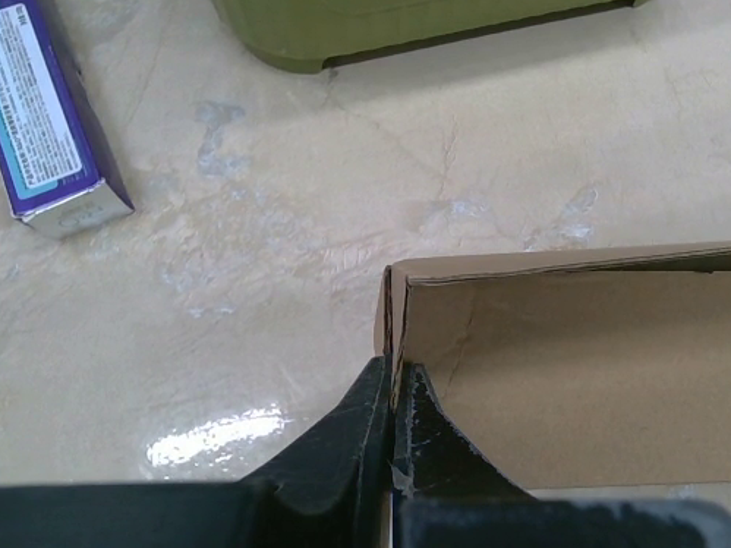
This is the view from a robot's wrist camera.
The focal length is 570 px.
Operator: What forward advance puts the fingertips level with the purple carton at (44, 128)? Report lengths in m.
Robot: Roughly 0.192 metres
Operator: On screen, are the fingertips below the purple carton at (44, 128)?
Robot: Yes
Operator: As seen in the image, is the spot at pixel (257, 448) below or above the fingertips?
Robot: Below
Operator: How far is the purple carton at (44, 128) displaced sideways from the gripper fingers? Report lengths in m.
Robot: Left 0.205 metres
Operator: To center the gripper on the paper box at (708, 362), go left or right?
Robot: Right
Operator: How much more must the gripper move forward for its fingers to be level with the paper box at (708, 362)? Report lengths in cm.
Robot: Roughly 1.0 centimetres
